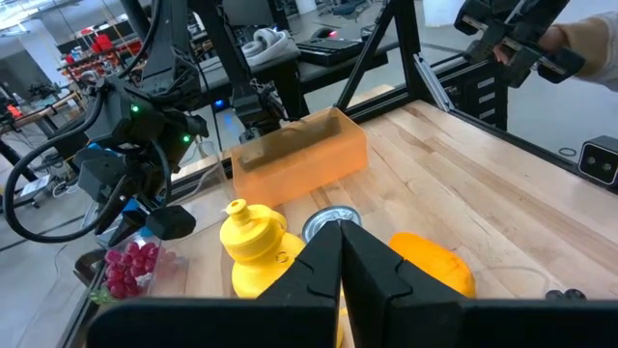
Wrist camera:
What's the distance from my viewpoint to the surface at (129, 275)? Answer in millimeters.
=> about 492 millimeters
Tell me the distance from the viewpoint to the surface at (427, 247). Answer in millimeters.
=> about 337 millimeters
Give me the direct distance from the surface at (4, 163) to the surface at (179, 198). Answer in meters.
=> about 4.540 meters
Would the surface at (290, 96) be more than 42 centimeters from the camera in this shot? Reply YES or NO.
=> YES
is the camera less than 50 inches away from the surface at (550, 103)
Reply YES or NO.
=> NO
